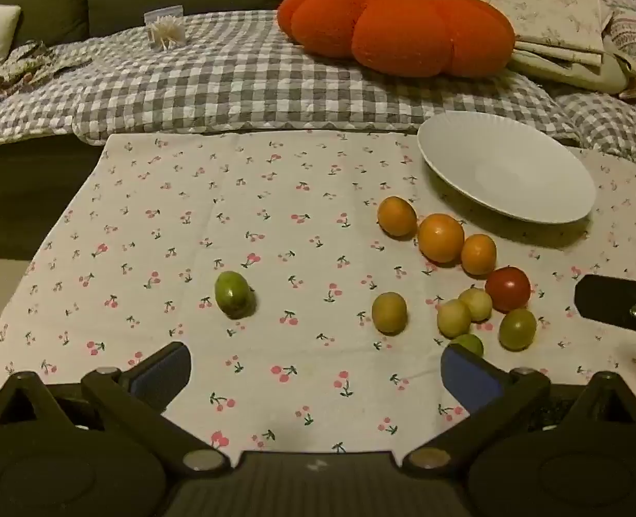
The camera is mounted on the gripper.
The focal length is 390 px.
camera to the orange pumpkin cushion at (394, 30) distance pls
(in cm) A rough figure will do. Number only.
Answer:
40
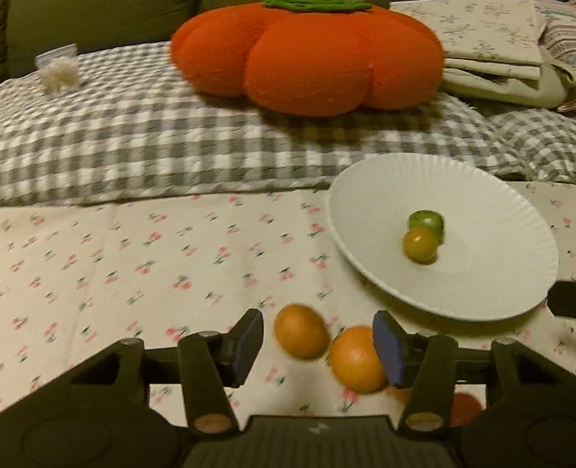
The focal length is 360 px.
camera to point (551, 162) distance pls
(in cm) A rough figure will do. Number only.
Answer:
39
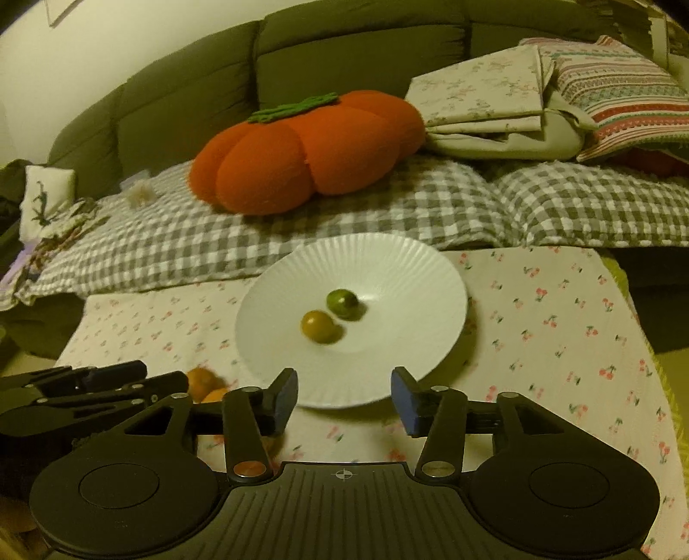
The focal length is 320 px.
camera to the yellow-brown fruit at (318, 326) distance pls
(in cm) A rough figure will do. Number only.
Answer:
29
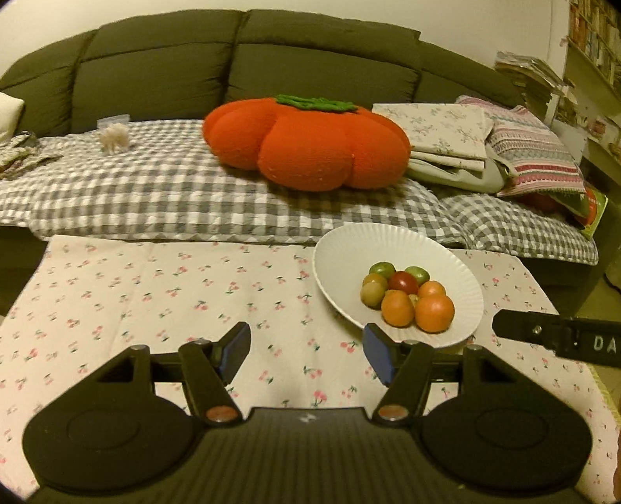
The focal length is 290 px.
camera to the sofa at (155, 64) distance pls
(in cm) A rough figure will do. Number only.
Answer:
67
